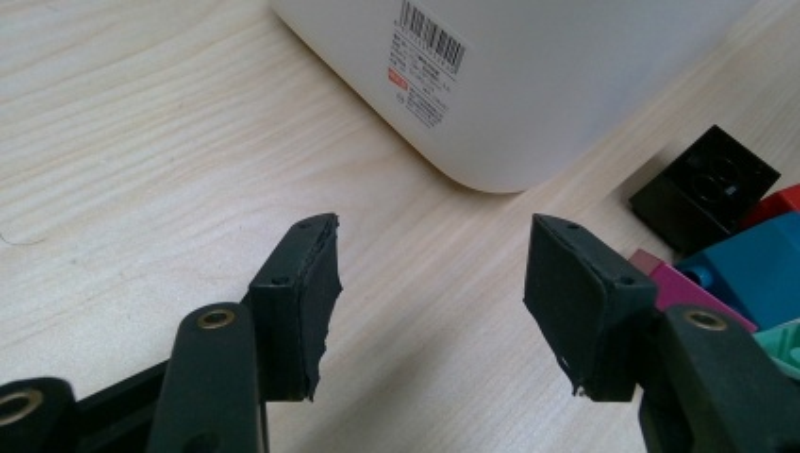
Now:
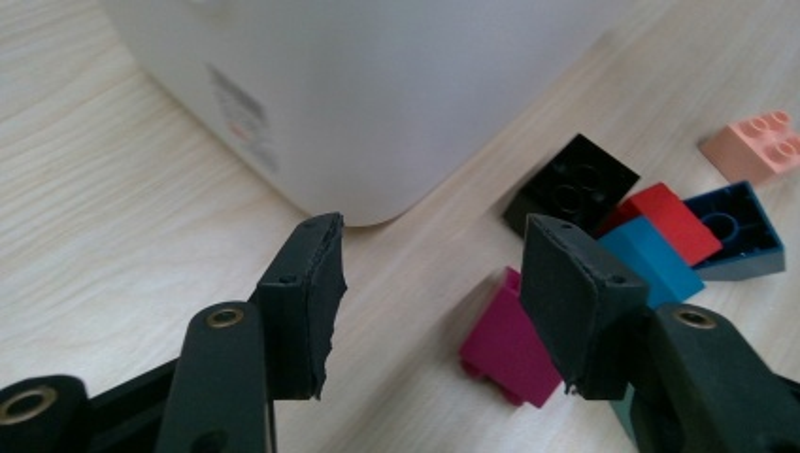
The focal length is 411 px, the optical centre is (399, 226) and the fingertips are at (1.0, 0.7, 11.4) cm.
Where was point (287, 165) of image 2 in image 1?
[454, 118]
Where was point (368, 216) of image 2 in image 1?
[506, 183]
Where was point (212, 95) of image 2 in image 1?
[385, 35]
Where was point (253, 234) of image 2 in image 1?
[384, 190]
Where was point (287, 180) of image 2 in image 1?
[443, 134]
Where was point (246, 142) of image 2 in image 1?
[405, 91]
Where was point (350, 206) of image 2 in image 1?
[488, 171]
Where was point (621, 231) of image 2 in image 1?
[773, 223]
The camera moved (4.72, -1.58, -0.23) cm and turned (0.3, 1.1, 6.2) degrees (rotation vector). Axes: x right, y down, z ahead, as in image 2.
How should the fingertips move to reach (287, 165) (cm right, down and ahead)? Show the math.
Same point in image 1: (454, 118)
Lens distortion: small
Without the rotation = (454, 118) rotated by (-0.3, -1.1, -6.2) degrees = (434, 116)
Shift in x = 434 − 287 = 147 px
Pixels from centre = 434 − 399 = 35 px
Depth = (focal length × move right − pixels from centre × move ahead) ÷ shift = (411 × 4.72 − 35 × (-0.23)) ÷ 147 = (1939.92 − (-8.05)) ÷ 147 = 1947.97 ÷ 147 = 13.3 cm
Right of the camera = (x − centre x) × depth ÷ focal length = (287 − 399) × 13.3 ÷ 411 = -3.6 cm
Down from the camera = (y − centre y) × depth ÷ focal length = (165 − 226) × 13.3 ÷ 411 = -2.0 cm
Offset = (right, down, depth) − fingertips = (-3.6, -2.0, 13.3) − (1.0, 0.7, 11.4) = (-4.6, -2.7, 1.9) cm
Between the fingers? no
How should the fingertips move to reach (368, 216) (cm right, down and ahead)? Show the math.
Same point in image 1: (506, 183)
Lens distortion: small
Without the rotation = (506, 183) rotated by (-0.3, -1.1, -6.2) degrees = (492, 175)
Shift in x = 492 − 368 = 124 px
Pixels from centre = 492 − 399 = 93 px
Depth = (focal length × move right − pixels from centre × move ahead) ÷ shift = (411 × 4.72 − 93 × (-0.23)) ÷ 124 = (1939.92 − (-21.39)) ÷ 124 = 1961.31 ÷ 124 = 15.8 cm
Right of the camera = (x − centre x) × depth ÷ focal length = (368 − 399) × 15.8 ÷ 411 = -1.2 cm
Down from the camera = (y − centre y) × depth ÷ focal length = (216 − 226) × 15.8 ÷ 411 = -0.4 cm
Offset = (right, down, depth) − fingertips = (-1.2, -0.4, 15.8) − (1.0, 0.7, 11.4) = (-2.2, -1.1, 4.4) cm
Between the fingers? no
